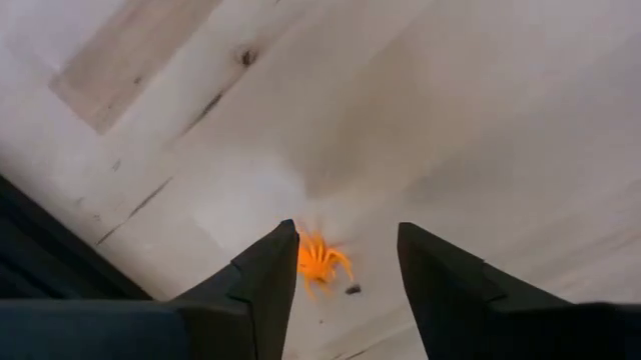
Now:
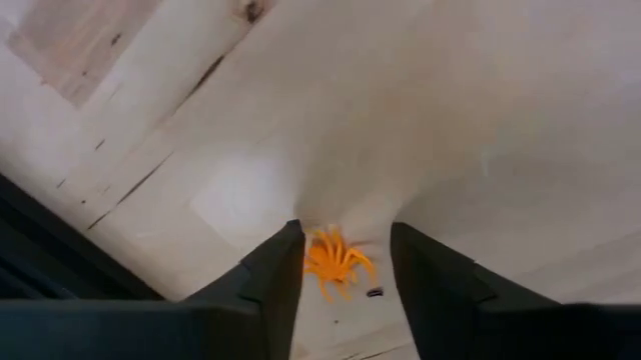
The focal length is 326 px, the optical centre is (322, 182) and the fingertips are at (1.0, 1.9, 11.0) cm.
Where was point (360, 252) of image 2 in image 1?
[339, 251]
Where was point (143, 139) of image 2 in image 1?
[157, 158]
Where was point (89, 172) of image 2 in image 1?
[105, 190]
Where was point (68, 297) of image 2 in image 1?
[73, 297]
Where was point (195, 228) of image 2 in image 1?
[195, 237]
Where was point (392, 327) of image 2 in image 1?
[369, 323]
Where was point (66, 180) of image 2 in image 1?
[84, 197]
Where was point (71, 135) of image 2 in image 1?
[93, 158]
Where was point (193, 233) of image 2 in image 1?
[193, 242]
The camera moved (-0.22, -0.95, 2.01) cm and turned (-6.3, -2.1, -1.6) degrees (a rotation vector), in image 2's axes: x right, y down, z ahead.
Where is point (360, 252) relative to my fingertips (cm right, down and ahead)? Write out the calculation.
Same point in image 1: (339, 251)
Lens distortion: small
With the camera's turn undone = (339, 251) rotated by (6.3, 2.1, 1.6) degrees = (349, 215)
Parallax in y = 215 - 252 = -37 px
Pixels from centre = 215 - 182 = 33 px
Depth = (focal length * move down - pixels from centre * move ahead) / parallax = (326 * (-0.95) - 33 * 2.01) / (-37) = (-309.7 - 66.33) / (-37) = -376.03 / (-37) = 10.2 cm
Right of the camera = (x - centre x) * depth / focal length = (360 - 322) * 10.2 / 326 = 1.2 cm
Down from the camera = (y - centre y) * depth / focal length = (252 - 182) * 10.2 / 326 = 2.2 cm
From the fingertips = (right, down, depth) - fingertips = (1.2, 2.2, 10.2) - (1.0, 1.9, 11.0) = (0.2, 0.3, -0.8) cm
Between the fingers? yes
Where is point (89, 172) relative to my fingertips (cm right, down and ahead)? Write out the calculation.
Same point in image 1: (105, 190)
Lens distortion: small
With the camera's turn undone = (105, 190) rotated by (6.3, 2.1, 1.6) degrees = (121, 149)
Parallax in x = 121 - 89 = 32 px
Pixels from centre = 121 - 322 = -201 px
Depth = (focal length * move right - pixels from centre * move ahead) / parallax = (326 * (-0.22) - (-201) * 2.01) / 32 = (-71.72 - (-404.01)) / 32 = 332.29 / 32 = 10.4 cm
Right of the camera = (x - centre x) * depth / focal length = (89 - 322) * 10.4 / 326 = -7.4 cm
Down from the camera = (y - centre y) * depth / focal length = (172 - 182) * 10.4 / 326 = -0.3 cm
From the fingertips = (right, down, depth) - fingertips = (-7.4, -0.3, 10.4) - (1.0, 1.9, 11.0) = (-8.4, -2.2, -0.6) cm
Between the fingers? no
